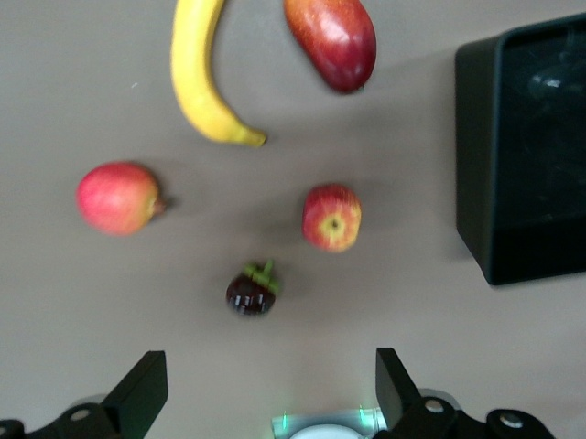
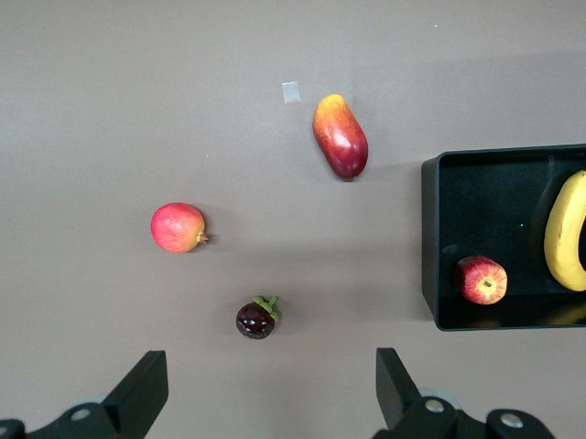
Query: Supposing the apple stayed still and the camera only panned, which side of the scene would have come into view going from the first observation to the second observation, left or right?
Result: Left
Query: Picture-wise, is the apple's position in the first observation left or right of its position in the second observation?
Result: Left
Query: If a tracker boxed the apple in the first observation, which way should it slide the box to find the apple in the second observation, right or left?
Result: Right
